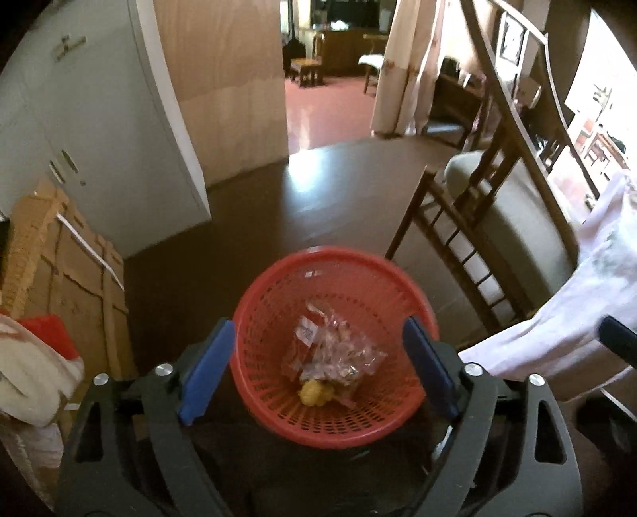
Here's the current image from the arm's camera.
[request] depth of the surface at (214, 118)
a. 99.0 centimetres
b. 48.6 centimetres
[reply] a
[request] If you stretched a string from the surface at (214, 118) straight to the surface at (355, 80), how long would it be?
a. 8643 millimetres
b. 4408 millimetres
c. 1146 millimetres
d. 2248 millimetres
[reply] d
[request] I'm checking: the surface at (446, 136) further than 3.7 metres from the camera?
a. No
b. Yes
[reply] a
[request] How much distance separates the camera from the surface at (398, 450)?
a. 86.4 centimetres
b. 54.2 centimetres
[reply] b
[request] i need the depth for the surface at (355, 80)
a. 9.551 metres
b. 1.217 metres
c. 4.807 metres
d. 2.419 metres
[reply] d
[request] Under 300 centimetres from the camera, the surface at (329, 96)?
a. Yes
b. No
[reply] a
